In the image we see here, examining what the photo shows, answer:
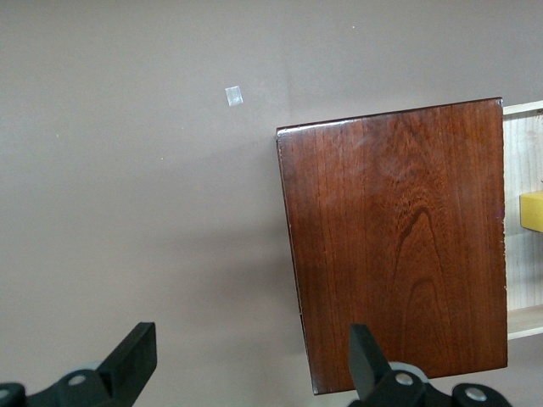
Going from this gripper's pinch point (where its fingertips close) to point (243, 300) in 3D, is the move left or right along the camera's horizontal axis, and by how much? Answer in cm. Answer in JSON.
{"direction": "left", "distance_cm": 4.8}

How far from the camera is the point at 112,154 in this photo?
0.571 metres

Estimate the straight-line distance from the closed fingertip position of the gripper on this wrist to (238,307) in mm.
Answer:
479

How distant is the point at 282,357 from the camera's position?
2.109 feet

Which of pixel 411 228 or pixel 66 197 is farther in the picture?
pixel 66 197

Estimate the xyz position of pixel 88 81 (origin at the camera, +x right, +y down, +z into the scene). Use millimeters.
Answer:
(-312, -211, 549)

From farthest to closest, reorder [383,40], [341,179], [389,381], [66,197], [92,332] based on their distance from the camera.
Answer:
[92,332] → [66,197] → [383,40] → [341,179] → [389,381]

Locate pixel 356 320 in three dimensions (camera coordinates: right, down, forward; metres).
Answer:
(0.102, 0.140, 0.404)

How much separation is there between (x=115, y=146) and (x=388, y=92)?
479 millimetres

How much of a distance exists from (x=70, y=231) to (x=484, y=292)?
66.0 cm

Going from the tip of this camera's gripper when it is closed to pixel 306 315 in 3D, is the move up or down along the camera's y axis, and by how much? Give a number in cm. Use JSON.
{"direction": "down", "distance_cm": 7.1}

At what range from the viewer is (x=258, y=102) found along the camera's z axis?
0.560 m

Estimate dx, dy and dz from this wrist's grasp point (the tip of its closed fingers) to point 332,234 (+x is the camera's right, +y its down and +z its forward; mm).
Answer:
(78, -30, 221)

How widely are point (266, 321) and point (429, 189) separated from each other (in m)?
0.398

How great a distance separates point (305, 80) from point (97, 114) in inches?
14.17

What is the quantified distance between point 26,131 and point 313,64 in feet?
1.658

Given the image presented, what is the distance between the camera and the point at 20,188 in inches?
22.78

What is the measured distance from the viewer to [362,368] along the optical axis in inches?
4.91

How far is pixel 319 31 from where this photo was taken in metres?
0.542

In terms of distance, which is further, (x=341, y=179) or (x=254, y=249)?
(x=254, y=249)

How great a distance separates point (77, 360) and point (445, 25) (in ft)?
2.970

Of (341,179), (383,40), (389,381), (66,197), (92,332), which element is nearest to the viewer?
(389,381)

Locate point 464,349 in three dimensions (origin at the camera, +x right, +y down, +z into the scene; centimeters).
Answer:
(24.3, 18.2, 41.5)

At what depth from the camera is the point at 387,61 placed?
1.811 ft

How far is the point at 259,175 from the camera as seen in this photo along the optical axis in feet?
1.907

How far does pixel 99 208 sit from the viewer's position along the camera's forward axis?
1.925 feet

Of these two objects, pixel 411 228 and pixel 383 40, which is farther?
pixel 383 40
